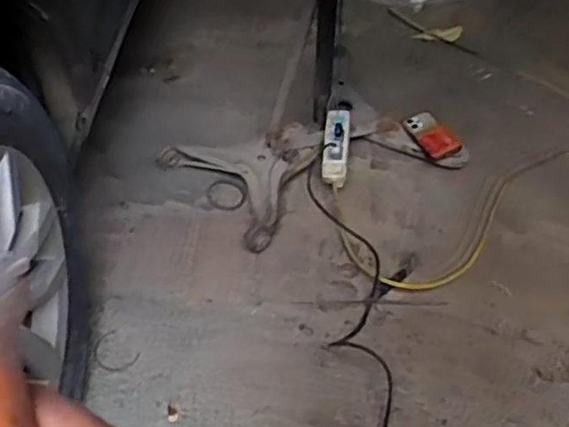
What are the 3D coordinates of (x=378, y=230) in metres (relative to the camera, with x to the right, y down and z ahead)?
(0.195, 0.035, 1.354)

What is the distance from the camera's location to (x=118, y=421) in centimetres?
106.0

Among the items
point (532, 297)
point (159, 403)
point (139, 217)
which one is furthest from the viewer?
point (139, 217)

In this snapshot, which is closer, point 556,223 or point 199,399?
point 199,399

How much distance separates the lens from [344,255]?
4.320 feet

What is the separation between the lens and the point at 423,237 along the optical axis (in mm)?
1358

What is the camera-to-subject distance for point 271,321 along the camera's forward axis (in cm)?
119.5

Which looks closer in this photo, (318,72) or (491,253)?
(491,253)

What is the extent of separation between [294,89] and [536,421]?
2.810 feet

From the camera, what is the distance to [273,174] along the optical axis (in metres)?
1.42

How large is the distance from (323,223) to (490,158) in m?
0.41

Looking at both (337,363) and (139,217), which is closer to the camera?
(337,363)

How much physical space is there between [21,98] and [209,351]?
1.784 ft

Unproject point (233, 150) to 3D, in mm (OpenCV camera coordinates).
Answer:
(-114, -142, 1467)

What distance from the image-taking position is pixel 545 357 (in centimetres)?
116.0

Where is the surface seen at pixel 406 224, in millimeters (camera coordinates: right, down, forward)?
(257, 23, 1376)

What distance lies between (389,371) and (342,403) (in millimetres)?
102

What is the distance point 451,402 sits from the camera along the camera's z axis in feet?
3.59

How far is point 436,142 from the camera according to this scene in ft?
4.73

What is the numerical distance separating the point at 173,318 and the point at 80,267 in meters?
0.21

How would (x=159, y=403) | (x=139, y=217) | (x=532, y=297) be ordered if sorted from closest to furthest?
(x=159, y=403) → (x=532, y=297) → (x=139, y=217)

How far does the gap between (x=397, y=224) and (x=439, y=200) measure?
0.12m

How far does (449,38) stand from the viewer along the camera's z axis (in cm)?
178.8
